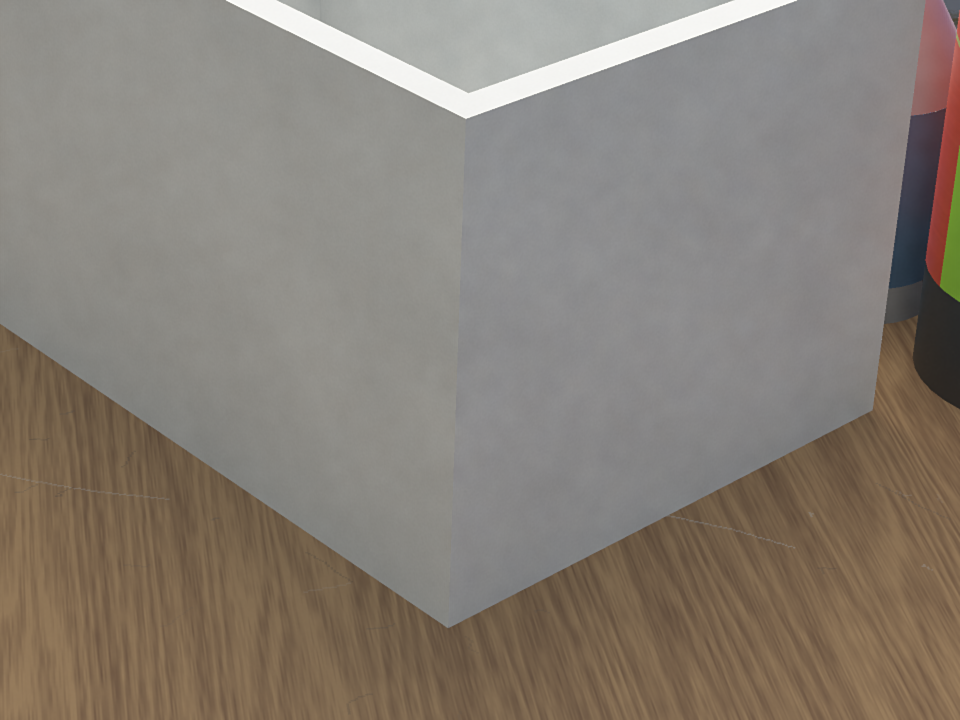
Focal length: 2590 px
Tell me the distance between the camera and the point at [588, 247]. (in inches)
about 30.0 in
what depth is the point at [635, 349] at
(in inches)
about 31.4 in
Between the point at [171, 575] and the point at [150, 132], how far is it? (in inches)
about 5.5 in
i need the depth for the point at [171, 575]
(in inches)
about 31.7 in
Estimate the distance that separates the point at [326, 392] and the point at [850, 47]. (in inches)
about 7.7 in
